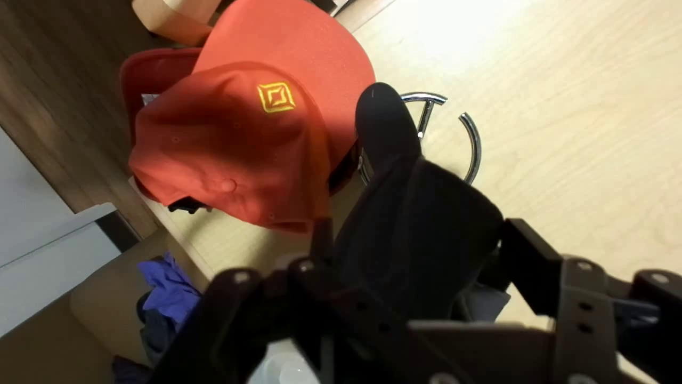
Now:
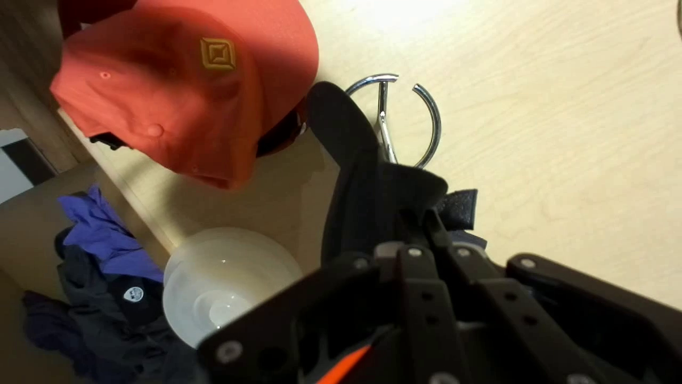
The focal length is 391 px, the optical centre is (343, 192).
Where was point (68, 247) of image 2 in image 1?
[148, 311]
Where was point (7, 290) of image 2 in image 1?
[97, 356]
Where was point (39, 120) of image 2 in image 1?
[125, 193]
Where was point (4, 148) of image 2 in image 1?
[97, 221]
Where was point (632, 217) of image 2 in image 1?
out of view
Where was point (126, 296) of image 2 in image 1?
hidden
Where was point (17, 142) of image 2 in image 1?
[108, 214]
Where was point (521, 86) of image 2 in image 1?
[607, 94]
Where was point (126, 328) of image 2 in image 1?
out of view
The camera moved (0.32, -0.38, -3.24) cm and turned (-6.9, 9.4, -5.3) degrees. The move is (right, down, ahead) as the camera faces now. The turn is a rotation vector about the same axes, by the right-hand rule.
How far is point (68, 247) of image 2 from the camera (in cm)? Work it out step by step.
Match in image 1: (148, 311)
Lens distortion: small
With the camera's turn undone = (148, 311) rotated by (6.9, -9.4, 5.3) degrees = (58, 248)
Shift in x = 58 − 68 = -10 px
Pixels from centre = 58 − 343 = -285 px
Depth = (focal length × move right − pixels from centre × move ahead) / shift = (391 × 0.32 − (-285) × (-3.24)) / (-10) = (125.12 − 923.4) / (-10) = -798.28 / (-10) = 79.8 cm
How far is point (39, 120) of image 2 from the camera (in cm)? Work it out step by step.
Match in image 1: (125, 193)
Lens distortion: small
With the camera's turn undone = (125, 193) rotated by (6.9, -9.4, 5.3) degrees = (32, 117)
Shift in x = 32 − 39 = -7 px, too small to triangulate
Estimated depth ≈ 127.5 cm
